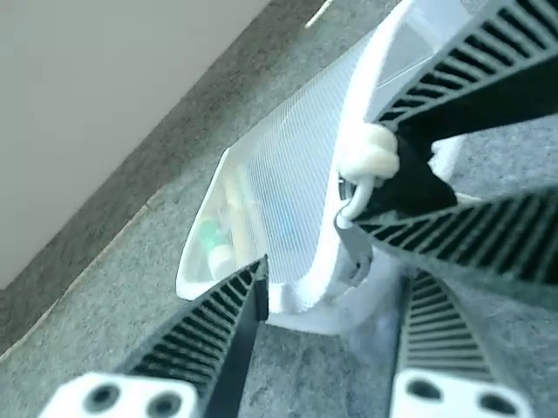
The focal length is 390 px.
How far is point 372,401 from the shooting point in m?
0.197

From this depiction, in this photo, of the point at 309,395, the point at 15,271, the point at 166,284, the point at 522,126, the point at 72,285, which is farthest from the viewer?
the point at 15,271

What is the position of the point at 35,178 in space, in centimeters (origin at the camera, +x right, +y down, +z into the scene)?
(-24.3, -3.1, 39.2)

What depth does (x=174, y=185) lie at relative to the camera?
35.6 centimetres

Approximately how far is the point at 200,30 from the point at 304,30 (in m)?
0.121

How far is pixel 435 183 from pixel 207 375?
0.075m

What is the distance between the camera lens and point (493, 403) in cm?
7.3

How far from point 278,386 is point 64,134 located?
1.058 feet

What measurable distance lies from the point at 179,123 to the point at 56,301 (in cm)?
20.3

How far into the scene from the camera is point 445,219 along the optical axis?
0.088 metres

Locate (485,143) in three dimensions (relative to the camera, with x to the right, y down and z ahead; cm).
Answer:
(12.6, -4.1, 24.4)

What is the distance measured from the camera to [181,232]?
321mm

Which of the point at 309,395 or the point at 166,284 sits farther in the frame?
the point at 166,284

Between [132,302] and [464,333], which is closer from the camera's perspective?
[464,333]

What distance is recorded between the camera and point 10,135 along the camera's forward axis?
365 millimetres

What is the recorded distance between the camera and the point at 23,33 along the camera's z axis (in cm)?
33.9

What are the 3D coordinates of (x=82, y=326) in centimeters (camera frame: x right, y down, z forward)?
(-16.1, 9.5, 32.0)

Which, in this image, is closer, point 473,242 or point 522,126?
point 473,242

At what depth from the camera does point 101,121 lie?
1.336 feet

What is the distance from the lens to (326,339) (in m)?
0.224

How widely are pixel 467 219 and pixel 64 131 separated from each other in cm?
40.7

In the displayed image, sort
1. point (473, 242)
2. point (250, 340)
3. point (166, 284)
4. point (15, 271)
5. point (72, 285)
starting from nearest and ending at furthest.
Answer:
point (473, 242) → point (250, 340) → point (166, 284) → point (72, 285) → point (15, 271)

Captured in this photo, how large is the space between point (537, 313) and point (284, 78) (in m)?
0.272
